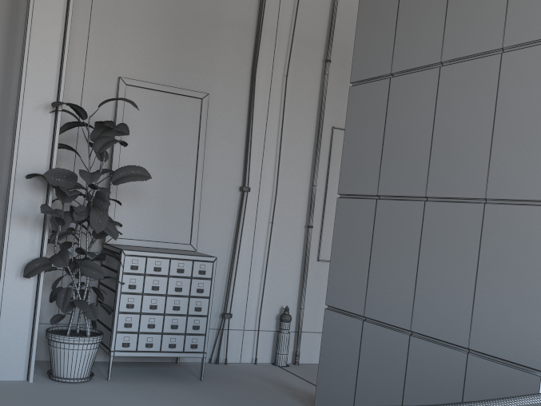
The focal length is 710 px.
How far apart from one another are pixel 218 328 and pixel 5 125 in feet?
8.41

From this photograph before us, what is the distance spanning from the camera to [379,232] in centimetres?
470

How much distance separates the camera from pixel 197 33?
6.38 meters

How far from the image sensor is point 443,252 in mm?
4104

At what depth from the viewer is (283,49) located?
6.76 metres

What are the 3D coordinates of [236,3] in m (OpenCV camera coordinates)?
(-0.31, -1.82, 6.54)

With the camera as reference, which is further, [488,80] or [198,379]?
[198,379]

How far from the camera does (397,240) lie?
14.8 ft

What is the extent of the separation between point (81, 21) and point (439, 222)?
350cm

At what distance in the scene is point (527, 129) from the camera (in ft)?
11.9

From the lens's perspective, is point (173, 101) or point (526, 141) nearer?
point (526, 141)

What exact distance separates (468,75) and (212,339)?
356cm

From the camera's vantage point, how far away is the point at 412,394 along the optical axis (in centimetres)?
420

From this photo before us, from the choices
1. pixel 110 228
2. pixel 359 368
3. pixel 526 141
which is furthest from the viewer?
pixel 110 228

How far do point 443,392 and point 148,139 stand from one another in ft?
11.1

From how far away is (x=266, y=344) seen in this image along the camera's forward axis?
6.77 meters

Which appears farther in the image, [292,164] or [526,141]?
[292,164]

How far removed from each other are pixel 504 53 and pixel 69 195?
282cm

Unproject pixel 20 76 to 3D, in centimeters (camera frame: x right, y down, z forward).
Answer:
(-181, -91, 515)

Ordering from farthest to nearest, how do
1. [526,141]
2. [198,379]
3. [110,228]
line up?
[198,379] → [110,228] → [526,141]

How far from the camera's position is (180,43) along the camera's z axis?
6.31 metres

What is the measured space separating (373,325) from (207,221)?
2312mm

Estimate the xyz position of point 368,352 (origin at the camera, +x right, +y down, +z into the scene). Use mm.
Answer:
(648, 983, 4646)
